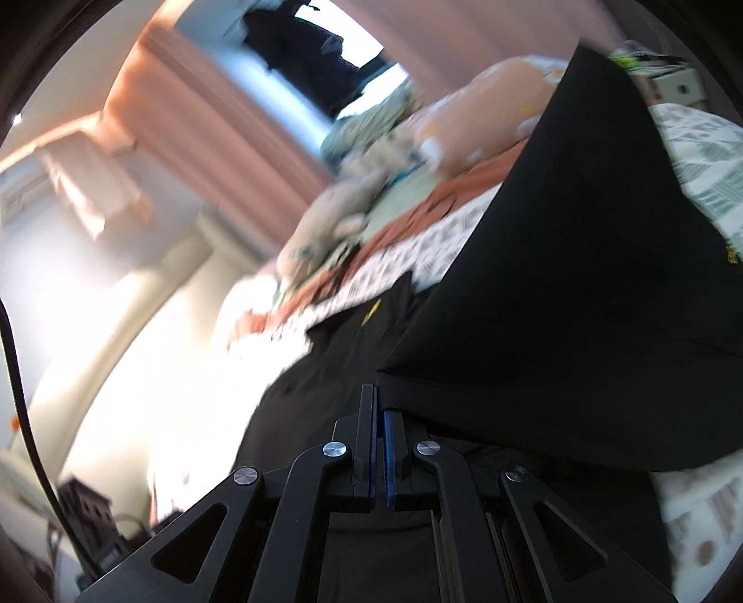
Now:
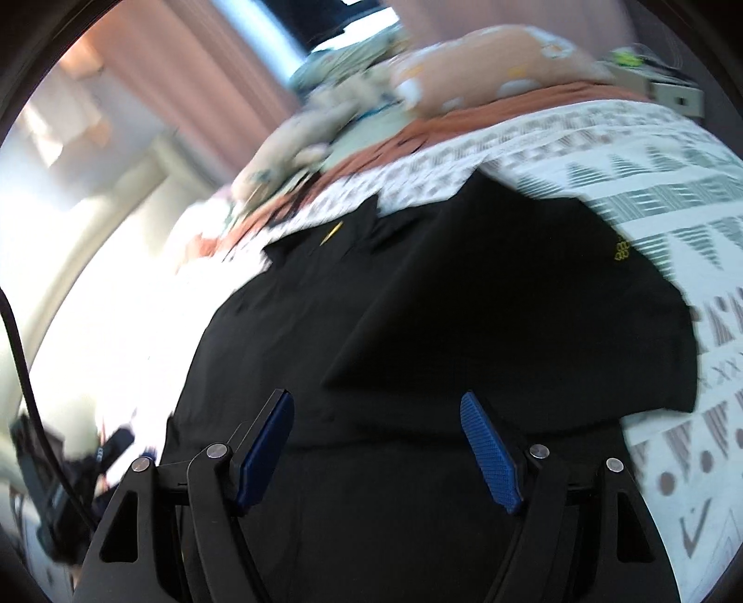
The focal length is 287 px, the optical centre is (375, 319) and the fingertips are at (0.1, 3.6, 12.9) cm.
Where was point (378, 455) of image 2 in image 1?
[410, 544]
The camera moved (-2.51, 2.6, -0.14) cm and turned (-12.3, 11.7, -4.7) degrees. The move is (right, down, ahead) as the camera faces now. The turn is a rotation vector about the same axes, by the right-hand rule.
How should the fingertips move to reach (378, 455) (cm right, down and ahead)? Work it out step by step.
Same point in image 1: (410, 544)
Lens distortion: too large to triangulate
Depth by eye ≈ 20.0 cm
Right of the camera ≈ 0.2 cm
Down from the camera ≈ 10.3 cm
From the fingertips = (right, down, depth) - fingertips = (0.2, 10.3, 20.0) - (0.1, 3.6, 12.9) = (0.1, 6.7, 7.1) cm
Between the fingers? no
